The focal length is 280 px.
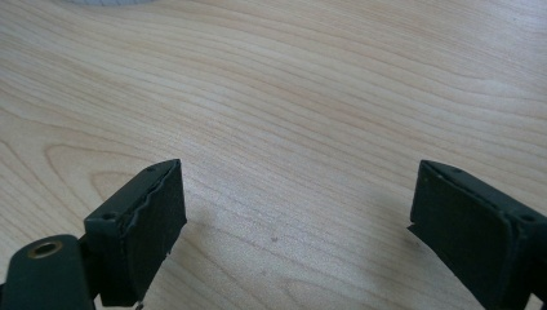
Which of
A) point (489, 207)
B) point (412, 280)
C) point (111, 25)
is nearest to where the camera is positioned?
point (489, 207)

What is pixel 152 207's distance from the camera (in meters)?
0.07

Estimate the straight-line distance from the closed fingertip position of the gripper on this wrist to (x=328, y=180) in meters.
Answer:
0.01

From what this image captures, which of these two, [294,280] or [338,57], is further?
[338,57]

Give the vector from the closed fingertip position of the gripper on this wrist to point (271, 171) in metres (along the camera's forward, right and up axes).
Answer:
(0.005, -0.009, 0.000)

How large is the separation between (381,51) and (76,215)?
16.2 centimetres

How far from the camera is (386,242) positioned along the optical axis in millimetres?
104

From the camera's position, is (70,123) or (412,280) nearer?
(412,280)

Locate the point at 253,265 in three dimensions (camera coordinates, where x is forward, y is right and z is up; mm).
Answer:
(100, -7, -40)

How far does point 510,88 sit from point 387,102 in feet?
0.21

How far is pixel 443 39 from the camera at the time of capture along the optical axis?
15.5cm

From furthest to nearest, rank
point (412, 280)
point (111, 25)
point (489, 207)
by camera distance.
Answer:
point (111, 25)
point (412, 280)
point (489, 207)

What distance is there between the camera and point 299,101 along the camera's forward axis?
13.5 cm

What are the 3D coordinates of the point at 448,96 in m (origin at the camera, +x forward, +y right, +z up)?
(0.136, 0.085, 0.028)

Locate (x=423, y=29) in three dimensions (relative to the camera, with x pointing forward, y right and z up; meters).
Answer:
(0.159, 0.086, 0.072)

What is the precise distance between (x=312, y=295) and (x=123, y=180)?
8.7 cm

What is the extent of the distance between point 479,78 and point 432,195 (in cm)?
10.0

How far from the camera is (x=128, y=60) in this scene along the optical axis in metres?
0.15

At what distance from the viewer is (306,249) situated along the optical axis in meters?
0.10

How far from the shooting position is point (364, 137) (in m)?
0.12

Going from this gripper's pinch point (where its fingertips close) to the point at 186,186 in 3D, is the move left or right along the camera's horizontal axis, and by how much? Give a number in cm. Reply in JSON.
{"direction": "left", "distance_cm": 4.4}

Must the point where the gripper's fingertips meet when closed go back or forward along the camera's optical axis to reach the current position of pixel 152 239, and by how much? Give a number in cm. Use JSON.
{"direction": "back", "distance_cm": 4.2}

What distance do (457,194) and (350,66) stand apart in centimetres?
9.4

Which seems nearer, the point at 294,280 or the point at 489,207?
the point at 489,207

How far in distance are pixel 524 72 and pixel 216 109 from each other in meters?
0.16

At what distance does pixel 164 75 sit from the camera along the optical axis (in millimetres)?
143

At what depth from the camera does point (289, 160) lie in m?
0.12
